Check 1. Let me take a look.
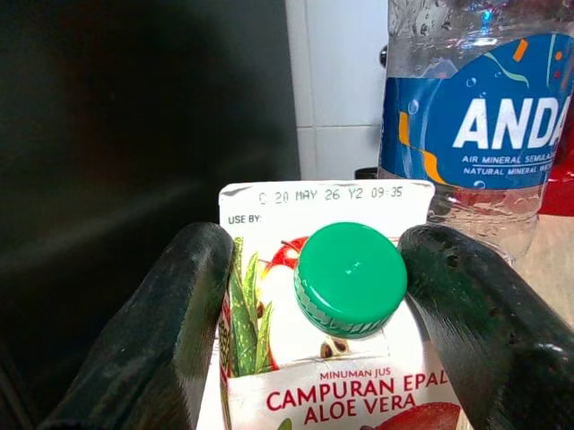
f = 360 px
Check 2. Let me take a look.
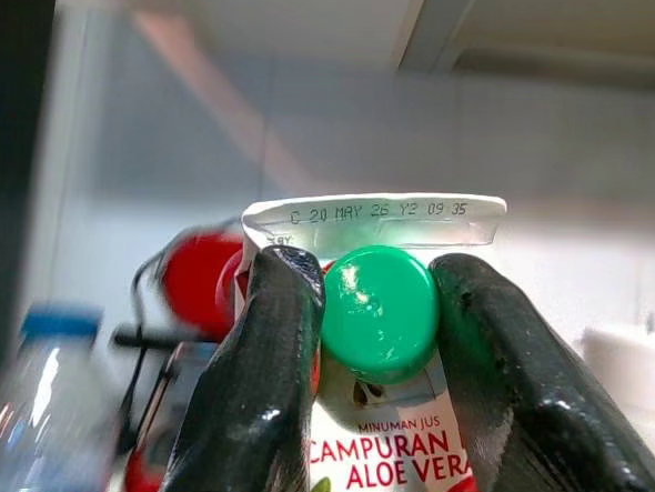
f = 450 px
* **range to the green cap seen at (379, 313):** 9.1 cm.
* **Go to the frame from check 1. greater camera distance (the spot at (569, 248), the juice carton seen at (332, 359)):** The spot at (569, 248).
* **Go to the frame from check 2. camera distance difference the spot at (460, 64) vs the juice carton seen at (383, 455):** 59.6 cm.
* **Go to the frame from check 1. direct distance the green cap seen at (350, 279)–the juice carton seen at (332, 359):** 2.1 cm.
